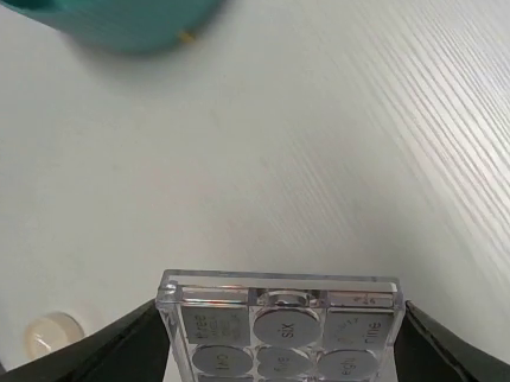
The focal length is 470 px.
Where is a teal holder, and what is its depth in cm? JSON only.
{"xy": [127, 8], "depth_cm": 24.7}
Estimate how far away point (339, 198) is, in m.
0.311
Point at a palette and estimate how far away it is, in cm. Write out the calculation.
Location: (256, 337)
Endpoints: (170, 335), (393, 342)
Size in pixels = sqrt((393 - 170)^2 + (342 - 335)^2) = 223 px
True size ≈ 6.8 cm
Depth = focal length * true size / size in pixels = 470 * 6.8 / 223 = 14.3 cm
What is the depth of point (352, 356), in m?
0.146
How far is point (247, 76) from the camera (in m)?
0.320
